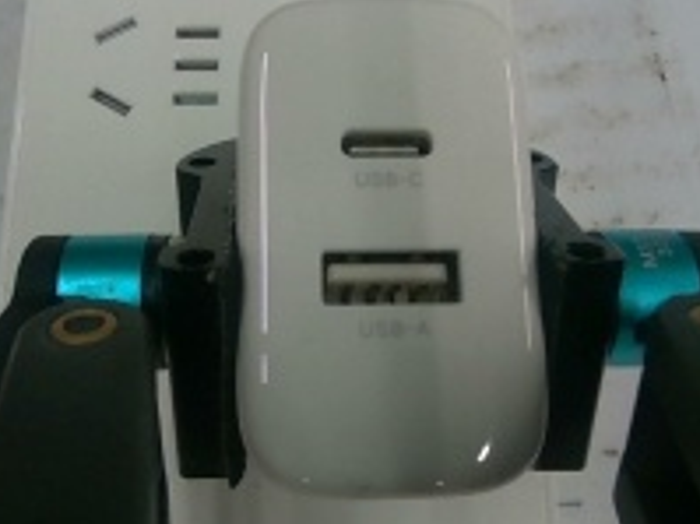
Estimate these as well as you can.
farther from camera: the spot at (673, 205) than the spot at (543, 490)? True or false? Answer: true
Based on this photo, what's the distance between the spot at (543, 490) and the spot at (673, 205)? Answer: From the spot at (543, 490) to the spot at (673, 205) it is 76 mm.
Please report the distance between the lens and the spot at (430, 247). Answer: From the lens, the spot at (430, 247) is about 90 mm away.
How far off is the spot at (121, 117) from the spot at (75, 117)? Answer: The segment joining the spot at (75, 117) and the spot at (121, 117) has a length of 8 mm.
